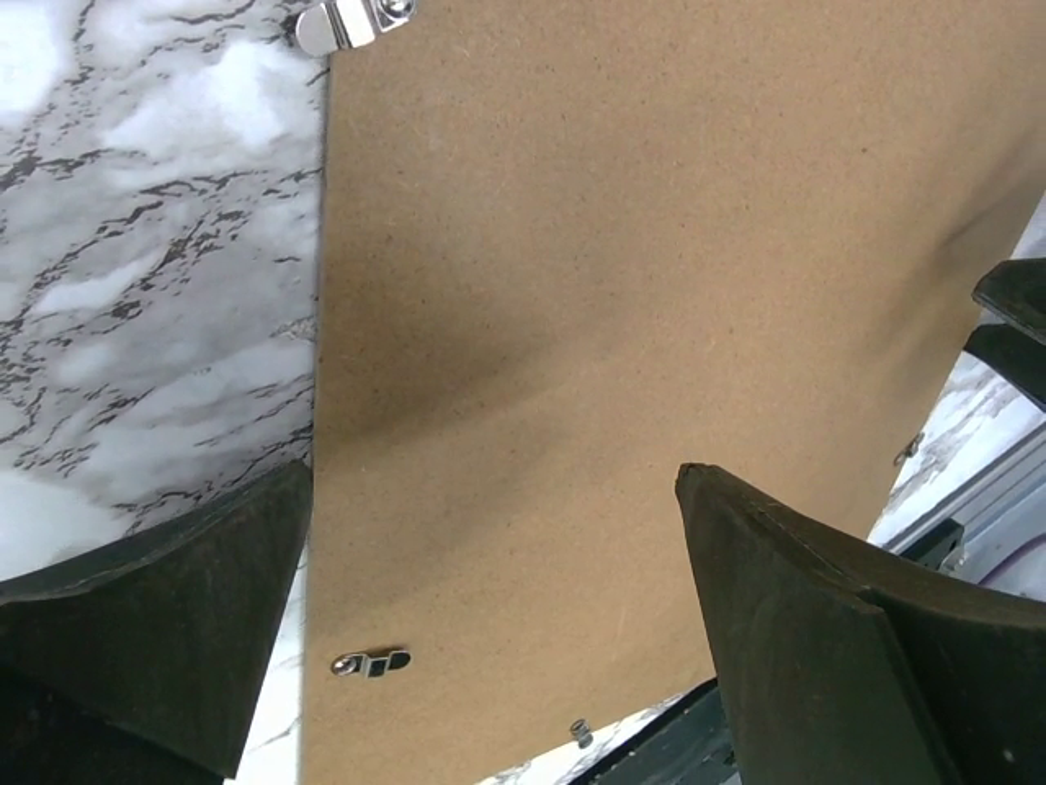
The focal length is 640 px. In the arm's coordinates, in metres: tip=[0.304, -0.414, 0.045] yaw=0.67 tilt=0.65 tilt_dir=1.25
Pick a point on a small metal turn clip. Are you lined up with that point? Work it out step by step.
Small metal turn clip: at (332, 25)
Spot straight below the gripper: (451, 430)
Error right in the image ≈ -0.018 m
Error up in the image ≈ 0.092 m
Image right, in the arm's axes = (cos(yaw), sin(yaw)) = (cos(0.67), sin(0.67)) = (0.784, 0.621)
Image up, in the arm's axes = (-sin(yaw), cos(yaw)) = (-0.621, 0.784)
Move = error right · image right + error up · image up = -0.018 · (0.784, 0.621) + 0.092 · (-0.621, 0.784) = (-0.071, 0.061) m
New position = tip + move = (0.304, -0.414) + (-0.071, 0.061) = (0.233, -0.353) m
Length of the move = √((-0.071)² + 0.061²) = 0.094 m
Lined up (within 0.02 m)? 0.094 ≥ 0.02, so no
